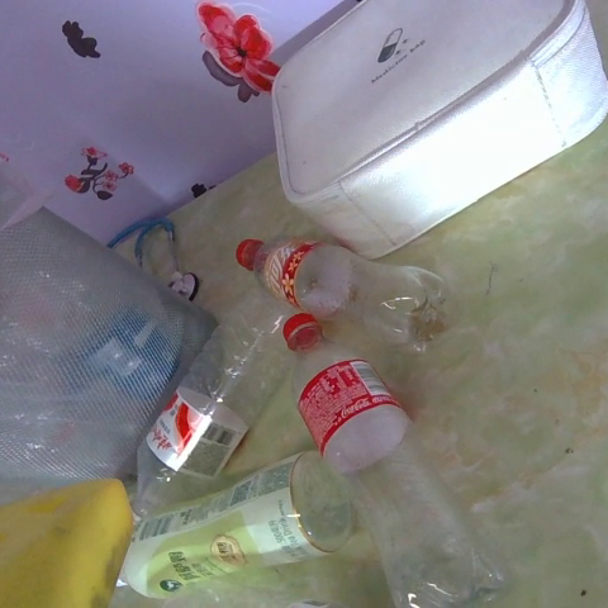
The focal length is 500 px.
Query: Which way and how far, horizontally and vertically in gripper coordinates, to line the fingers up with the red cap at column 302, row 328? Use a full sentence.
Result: To center the red cap at column 302, row 328 on the tool axis, the gripper moves 51 mm to the left and 110 mm down.
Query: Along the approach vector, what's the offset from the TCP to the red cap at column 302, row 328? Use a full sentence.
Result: In the pointing direction, the distance still to close between the jaws and the red cap at column 302, row 328 is 281 mm.
